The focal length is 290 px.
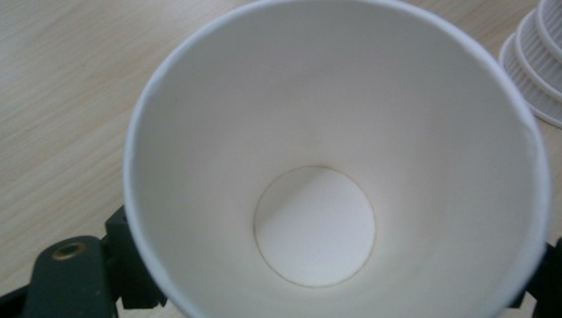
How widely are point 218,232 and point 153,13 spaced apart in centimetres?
18.9

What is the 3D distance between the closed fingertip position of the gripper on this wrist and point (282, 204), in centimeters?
2.4

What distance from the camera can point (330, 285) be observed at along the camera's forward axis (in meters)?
0.109

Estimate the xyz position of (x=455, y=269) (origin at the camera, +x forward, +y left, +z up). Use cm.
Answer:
(6.3, -3.8, -2.4)

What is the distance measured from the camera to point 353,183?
0.131 m

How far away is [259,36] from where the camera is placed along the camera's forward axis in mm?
71

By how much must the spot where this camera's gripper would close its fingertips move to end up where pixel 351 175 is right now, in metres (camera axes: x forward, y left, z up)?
(0.015, -0.022, 0.000)

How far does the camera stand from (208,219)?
8.9cm

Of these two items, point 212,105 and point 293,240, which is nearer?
point 212,105

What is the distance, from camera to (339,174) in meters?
0.135

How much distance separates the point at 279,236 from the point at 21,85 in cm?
20.2

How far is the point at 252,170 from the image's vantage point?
0.110 meters

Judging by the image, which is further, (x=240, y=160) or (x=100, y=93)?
(x=100, y=93)

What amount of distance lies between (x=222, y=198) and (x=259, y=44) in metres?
0.051

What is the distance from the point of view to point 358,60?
0.253 ft

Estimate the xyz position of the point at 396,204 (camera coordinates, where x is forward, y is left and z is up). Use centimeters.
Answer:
(10.0, -4.0, -1.6)

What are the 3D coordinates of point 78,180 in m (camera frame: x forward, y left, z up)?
(0.160, 0.113, -0.012)

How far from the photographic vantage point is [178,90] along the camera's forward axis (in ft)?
0.224

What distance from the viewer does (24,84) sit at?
0.191m

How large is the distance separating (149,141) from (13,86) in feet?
0.652

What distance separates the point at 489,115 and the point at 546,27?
0.393 feet

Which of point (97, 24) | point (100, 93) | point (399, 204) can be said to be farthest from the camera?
point (97, 24)

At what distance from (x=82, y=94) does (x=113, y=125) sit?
1.39 inches

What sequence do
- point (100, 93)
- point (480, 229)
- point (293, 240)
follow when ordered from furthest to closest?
point (100, 93) → point (293, 240) → point (480, 229)

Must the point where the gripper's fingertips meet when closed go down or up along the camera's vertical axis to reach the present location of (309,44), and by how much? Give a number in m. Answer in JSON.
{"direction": "up", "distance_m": 0.037}

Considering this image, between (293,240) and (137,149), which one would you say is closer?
(137,149)

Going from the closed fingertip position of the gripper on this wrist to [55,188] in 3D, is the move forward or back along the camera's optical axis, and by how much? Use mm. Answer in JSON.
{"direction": "forward", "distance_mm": 45}
